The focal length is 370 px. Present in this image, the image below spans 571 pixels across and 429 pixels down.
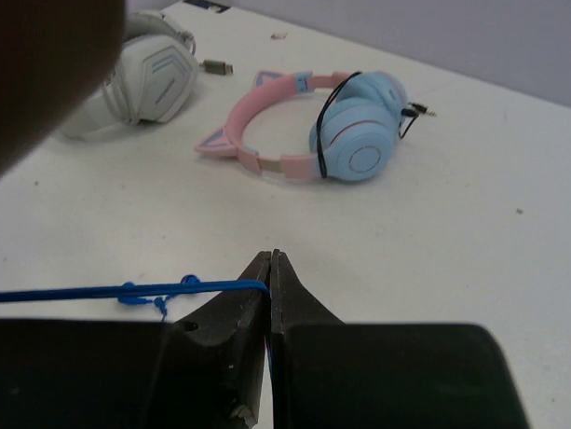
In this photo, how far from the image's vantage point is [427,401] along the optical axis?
29mm

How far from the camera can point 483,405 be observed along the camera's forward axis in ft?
0.096

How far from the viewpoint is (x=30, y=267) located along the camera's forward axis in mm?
348

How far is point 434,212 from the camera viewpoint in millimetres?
371

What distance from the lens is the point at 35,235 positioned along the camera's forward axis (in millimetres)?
373

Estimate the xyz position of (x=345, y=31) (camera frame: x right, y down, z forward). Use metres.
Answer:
(0.099, -0.304, 0.608)

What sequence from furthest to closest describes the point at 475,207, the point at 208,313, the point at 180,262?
the point at 475,207, the point at 180,262, the point at 208,313

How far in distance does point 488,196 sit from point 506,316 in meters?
0.137

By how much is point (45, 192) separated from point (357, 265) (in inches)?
13.98

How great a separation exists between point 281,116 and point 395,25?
240mm

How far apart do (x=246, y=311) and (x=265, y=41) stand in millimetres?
622

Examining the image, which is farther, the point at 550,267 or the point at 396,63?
the point at 396,63

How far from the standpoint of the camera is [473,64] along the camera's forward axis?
516 millimetres

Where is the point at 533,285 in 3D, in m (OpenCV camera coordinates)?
(0.217, 0.062, 0.314)

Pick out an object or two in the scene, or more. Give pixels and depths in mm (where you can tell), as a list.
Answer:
- grey-white headphones (146, 80): 428 mm
- pink cat-ear headphones (305, 131)
- thin blue cable (100, 292)

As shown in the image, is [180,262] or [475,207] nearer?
[180,262]

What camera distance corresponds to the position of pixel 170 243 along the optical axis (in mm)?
359

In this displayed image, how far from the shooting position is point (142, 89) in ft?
1.408
